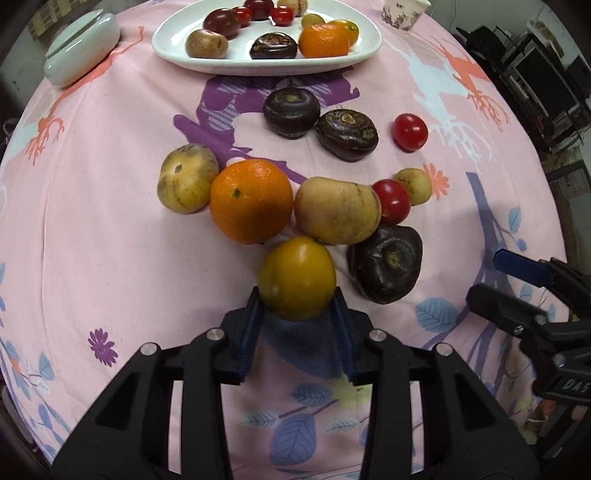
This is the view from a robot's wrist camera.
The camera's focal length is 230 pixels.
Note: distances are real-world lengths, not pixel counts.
The Euclidean distance from the spot at (188, 115) to the spot at (118, 151) measures 0.067 m.
Measured from the camera, the farther of the spot at (188, 115) and the spot at (173, 182) is the spot at (188, 115).
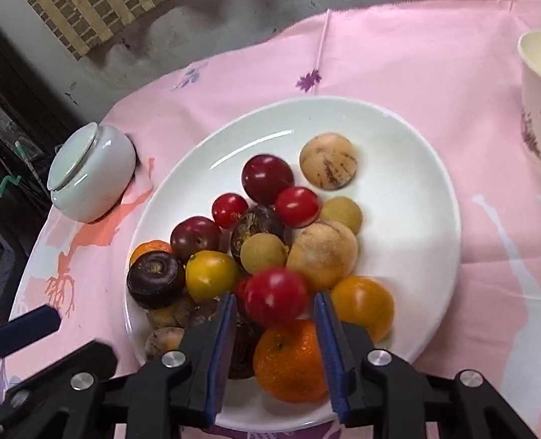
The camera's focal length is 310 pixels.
The Euclidean distance from the spot at (392, 329) to the spot at (190, 190) measures 0.212 m.
Measured from the camera, the farther of the spot at (383, 76) and the spot at (272, 57) is the spot at (272, 57).
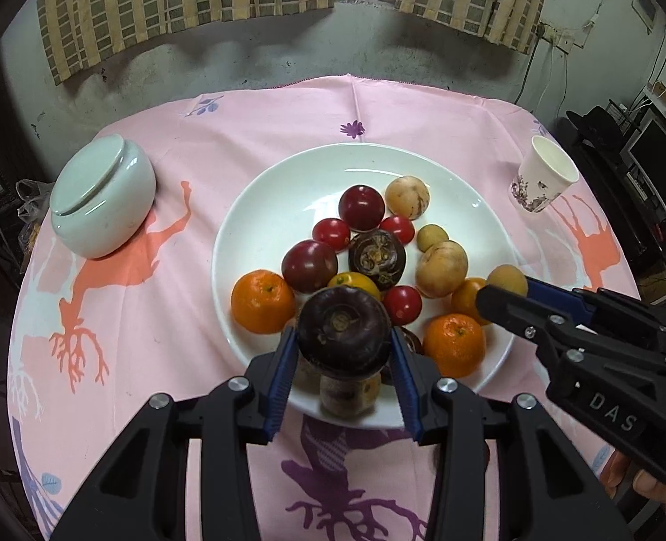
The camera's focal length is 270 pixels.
The Euclidean distance from the spot at (389, 448) to the spot at (469, 161) measures 0.328 m.
Measured from the camera, the farther of the spot at (469, 161) and the spot at (400, 205) is the spot at (469, 161).
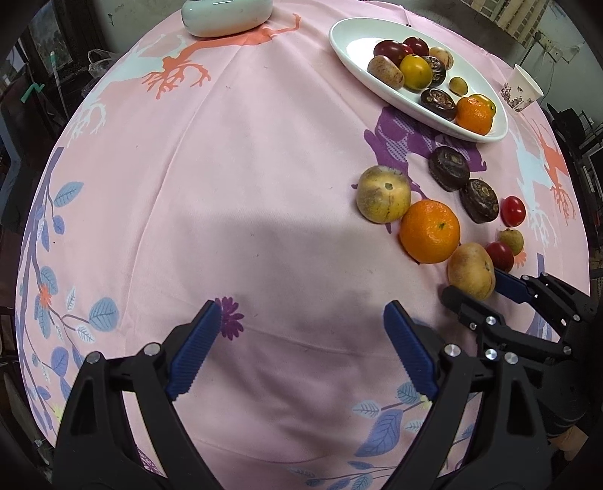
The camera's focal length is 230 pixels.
The Euclidean distance from the spot at (163, 194) to the spot at (274, 305) measures 0.120 m.
Measured from the camera, the farther of the spot at (202, 311) and the spot at (262, 398) is the spot at (262, 398).
